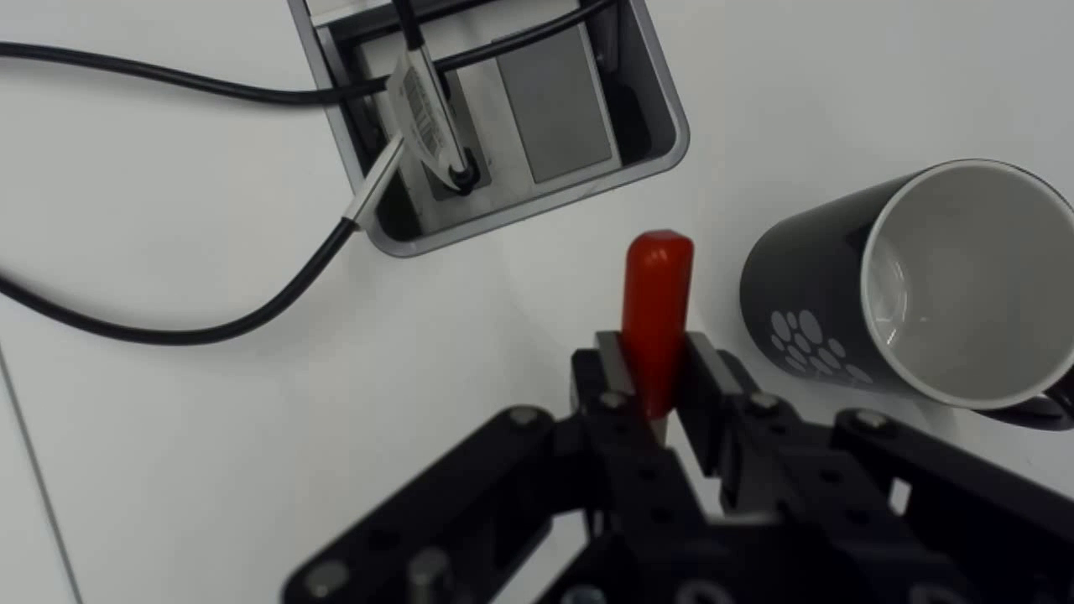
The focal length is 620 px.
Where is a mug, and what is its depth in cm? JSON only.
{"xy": [908, 290], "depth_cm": 29.3}
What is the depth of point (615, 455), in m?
0.104
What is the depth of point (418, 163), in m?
0.295
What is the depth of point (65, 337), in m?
0.283
